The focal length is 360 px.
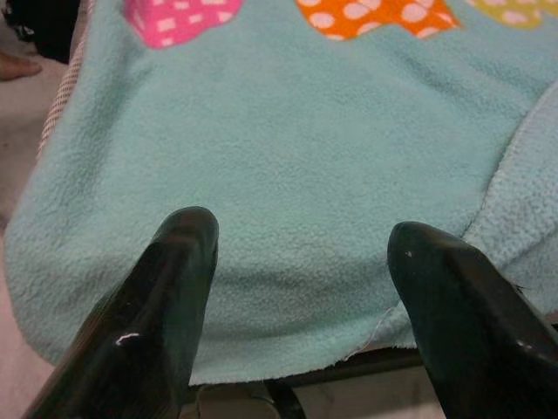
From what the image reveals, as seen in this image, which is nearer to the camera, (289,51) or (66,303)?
(66,303)

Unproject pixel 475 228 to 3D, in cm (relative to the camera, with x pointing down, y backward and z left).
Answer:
(1.0, -16.6, -9.2)

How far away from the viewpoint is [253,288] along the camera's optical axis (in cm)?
15.9

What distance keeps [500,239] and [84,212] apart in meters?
0.195

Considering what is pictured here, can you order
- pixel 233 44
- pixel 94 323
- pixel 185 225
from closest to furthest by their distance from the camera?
pixel 94 323, pixel 185 225, pixel 233 44

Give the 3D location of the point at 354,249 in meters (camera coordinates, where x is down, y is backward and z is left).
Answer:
(0.019, -0.161, -0.033)

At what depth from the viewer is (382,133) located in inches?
8.00

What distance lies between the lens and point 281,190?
175 mm

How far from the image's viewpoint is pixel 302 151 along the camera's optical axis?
0.623ft

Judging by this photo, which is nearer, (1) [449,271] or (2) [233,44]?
(1) [449,271]

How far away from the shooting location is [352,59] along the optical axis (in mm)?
243

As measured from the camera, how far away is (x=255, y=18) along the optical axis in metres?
0.258

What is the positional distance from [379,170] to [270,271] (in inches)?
3.15

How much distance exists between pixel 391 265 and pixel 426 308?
2.5 cm

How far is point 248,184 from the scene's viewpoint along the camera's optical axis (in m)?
0.175

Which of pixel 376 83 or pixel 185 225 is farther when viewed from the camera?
pixel 376 83

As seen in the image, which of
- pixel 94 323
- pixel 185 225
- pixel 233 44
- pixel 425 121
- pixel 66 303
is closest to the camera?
pixel 94 323

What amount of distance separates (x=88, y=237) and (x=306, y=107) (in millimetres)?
135

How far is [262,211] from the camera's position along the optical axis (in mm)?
168

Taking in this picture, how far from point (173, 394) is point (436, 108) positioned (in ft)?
0.713

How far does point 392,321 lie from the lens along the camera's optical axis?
16.9 centimetres

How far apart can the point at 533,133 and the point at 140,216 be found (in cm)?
21.4

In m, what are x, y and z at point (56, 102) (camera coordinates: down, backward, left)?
(-0.065, -0.215, 0.138)
